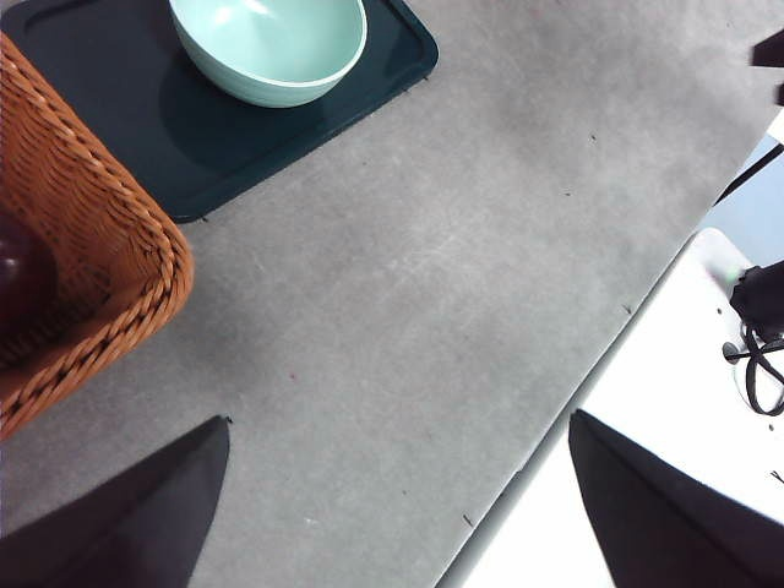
Operator: Tell me: right or left, which direction moves the gripper away from the teal bowl near <276, 54>?
Robot: right
Operator: In terms of the image's left and right, which way does the teal bowl near <276, 54> go to reach the wicker basket near <120, 254>?
Robot: left
Operator: On the screen, which way vertically is the teal bowl near <276, 54> from the wicker basket near <120, 254>? Up or down?
Robot: up
